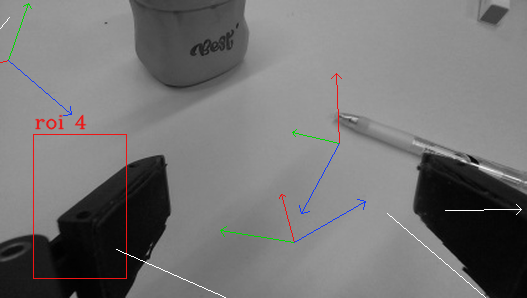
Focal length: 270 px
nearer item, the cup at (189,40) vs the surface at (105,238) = The surface at (105,238)
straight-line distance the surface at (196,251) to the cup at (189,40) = 128mm
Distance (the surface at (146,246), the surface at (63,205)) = 111mm
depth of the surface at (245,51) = 217mm
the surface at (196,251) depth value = 144mm
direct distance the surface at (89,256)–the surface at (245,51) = 190mm
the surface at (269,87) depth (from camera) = 214mm
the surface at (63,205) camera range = 152mm
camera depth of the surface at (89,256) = 58mm
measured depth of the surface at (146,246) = 76mm
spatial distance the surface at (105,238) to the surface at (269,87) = 173mm
